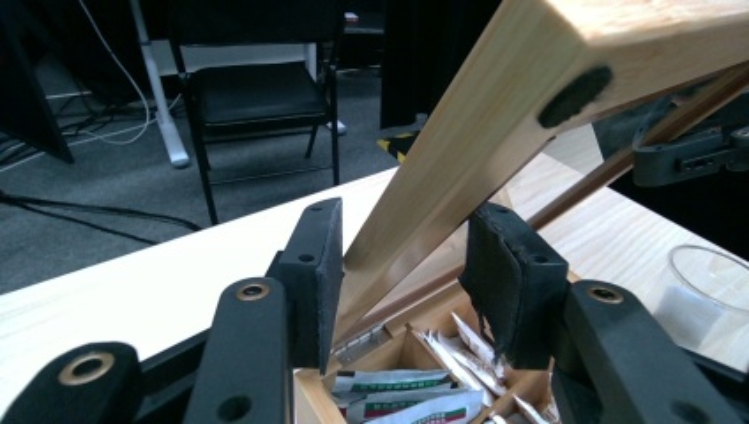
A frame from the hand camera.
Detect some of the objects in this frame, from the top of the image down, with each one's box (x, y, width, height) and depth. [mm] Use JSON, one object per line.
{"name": "black folding chair", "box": [170, 0, 174, 224], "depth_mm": 1145}
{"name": "clear plastic cup", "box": [654, 244, 95, 123], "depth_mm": 278}
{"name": "green white packet", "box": [332, 369, 120, 25], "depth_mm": 216}
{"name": "green white packet", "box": [332, 382, 126, 30], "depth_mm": 215}

